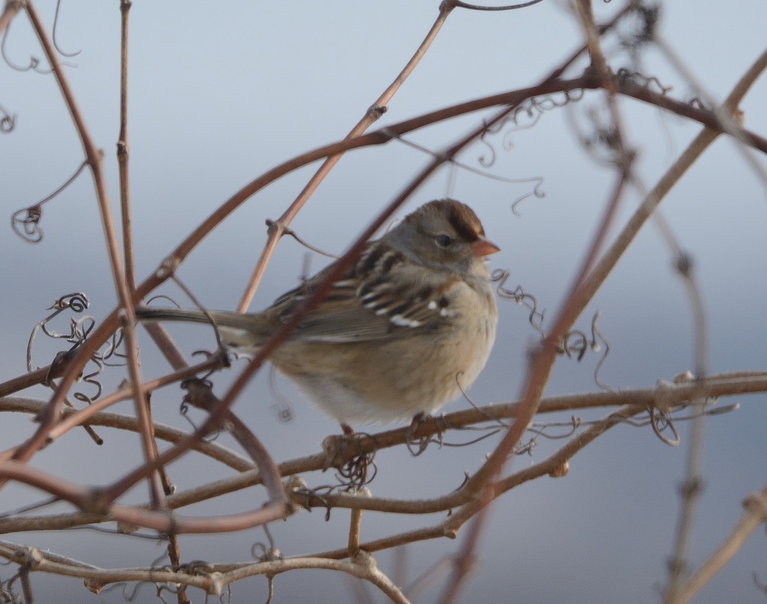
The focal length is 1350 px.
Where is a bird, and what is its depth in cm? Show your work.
Position in the image: (382, 321)
Edge pixels: (146, 321), (489, 284)
Size in the image = √((489 − 146)² + (321 − 284)²) = 345 px
Real size ≈ 12.7 cm
Depth = focal length × real size / size in the image = 1350 × 12.7 / 345 = 49.7 cm
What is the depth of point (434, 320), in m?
0.50
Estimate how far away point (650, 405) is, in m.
0.36
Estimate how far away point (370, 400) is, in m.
0.49
